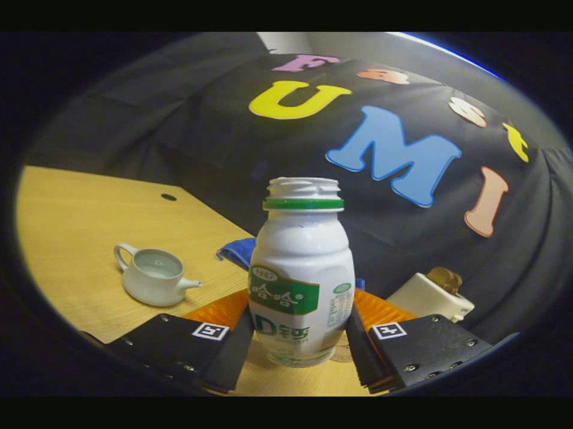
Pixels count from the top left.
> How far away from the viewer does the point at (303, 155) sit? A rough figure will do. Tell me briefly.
Looks like 496 millimeters.
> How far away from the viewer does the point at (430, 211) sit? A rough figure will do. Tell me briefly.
Looks like 404 millimeters.
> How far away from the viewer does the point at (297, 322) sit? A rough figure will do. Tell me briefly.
Looks like 77 millimeters.
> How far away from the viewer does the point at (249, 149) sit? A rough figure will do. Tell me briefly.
Looks like 516 millimeters.
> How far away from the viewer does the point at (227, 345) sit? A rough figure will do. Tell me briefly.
Looks like 56 millimeters.
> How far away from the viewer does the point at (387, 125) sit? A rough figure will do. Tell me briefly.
Looks like 412 millimeters.
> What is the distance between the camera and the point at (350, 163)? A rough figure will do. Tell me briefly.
About 460 millimeters.
